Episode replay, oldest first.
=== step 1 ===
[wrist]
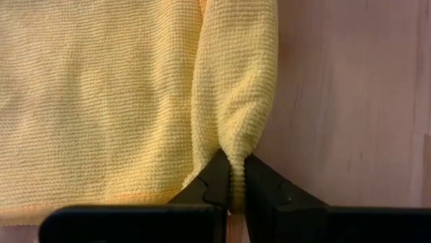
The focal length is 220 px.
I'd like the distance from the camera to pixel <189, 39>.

About 10.4 cm.

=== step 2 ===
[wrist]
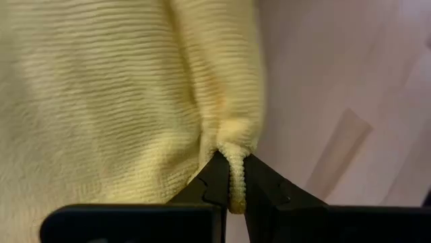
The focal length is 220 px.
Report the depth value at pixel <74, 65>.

I'd say 8.3 cm.

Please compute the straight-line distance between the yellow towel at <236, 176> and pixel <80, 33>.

Looks like 8.0 cm.

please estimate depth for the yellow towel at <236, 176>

Depth: 8.6 cm.

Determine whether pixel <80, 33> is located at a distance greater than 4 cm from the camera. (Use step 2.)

Yes

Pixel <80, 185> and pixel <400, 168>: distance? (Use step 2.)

That's roughly 21.0 cm.

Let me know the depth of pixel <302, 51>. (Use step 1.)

That's 10.4 cm.

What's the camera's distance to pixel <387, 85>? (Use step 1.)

Looks like 10.0 cm.

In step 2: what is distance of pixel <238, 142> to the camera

It's about 9.2 cm away.

